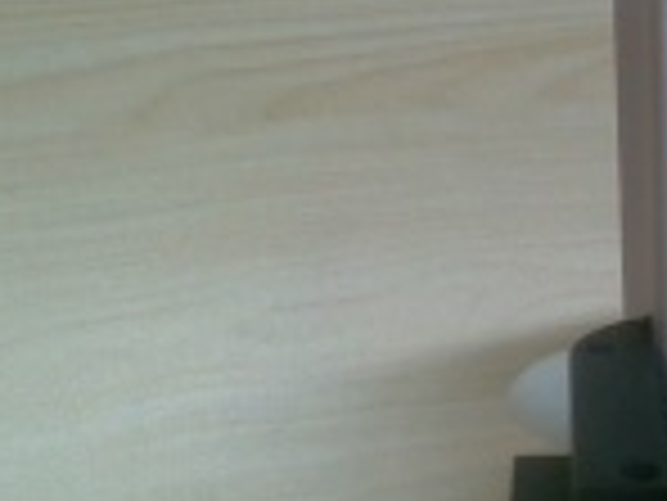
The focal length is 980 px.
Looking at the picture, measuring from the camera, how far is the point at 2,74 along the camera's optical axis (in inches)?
11.44

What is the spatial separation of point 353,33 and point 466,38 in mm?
33

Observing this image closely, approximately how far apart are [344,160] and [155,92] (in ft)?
0.174

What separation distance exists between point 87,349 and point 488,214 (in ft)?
0.371

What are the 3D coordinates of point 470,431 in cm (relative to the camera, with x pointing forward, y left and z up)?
(26.8, -3.8, -5.0)

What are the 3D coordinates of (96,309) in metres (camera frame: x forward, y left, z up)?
(0.275, 0.059, -0.016)

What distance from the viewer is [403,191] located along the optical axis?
0.938 ft

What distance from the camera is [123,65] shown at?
0.959 feet

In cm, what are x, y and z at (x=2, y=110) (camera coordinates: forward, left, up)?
(28.8, 8.3, 3.5)

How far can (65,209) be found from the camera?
0.924 ft

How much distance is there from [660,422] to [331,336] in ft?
0.630

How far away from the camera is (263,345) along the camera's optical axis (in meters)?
0.273

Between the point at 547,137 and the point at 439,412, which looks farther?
the point at 547,137

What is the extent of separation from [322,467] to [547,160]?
110mm

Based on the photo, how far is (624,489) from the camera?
0.249ft

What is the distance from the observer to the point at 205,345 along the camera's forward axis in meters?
0.273

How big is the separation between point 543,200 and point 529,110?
2.8 cm

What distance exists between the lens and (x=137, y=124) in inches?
11.35

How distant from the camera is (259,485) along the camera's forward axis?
0.866 ft
